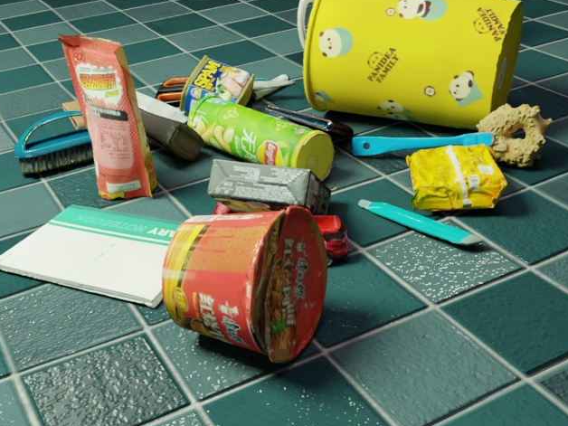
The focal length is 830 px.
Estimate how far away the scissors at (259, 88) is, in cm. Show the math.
Edges: (157, 92), (295, 82)
True span across the line of sight ≈ 21.8 cm
Span in the image = √((295 - 157)² + (92 - 82)²) = 138 px
Depth = focal length · true span / span in the image = 830 · 21.8 / 138 = 131.1 cm
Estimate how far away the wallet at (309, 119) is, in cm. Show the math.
Edges: (264, 109), (354, 134)
True span across the line of sight ≈ 12.6 cm
Span in the image = √((354 - 264)² + (134 - 109)²) = 93 px
Depth = focal length · true span / span in the image = 830 · 12.6 / 93 = 112.5 cm
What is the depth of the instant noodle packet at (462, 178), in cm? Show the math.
Edges: (411, 182), (505, 177)
True span across the line of sight ≈ 11.2 cm
Span in the image = √((505 - 411)² + (182 - 177)²) = 94 px
Depth = focal length · true span / span in the image = 830 · 11.2 / 94 = 98.9 cm
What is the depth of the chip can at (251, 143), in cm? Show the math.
Edges: (187, 114), (333, 161)
True span across the line of sight ≈ 20.3 cm
Span in the image = √((333 - 187)² + (161 - 114)²) = 153 px
Depth = focal length · true span / span in the image = 830 · 20.3 / 153 = 110.1 cm
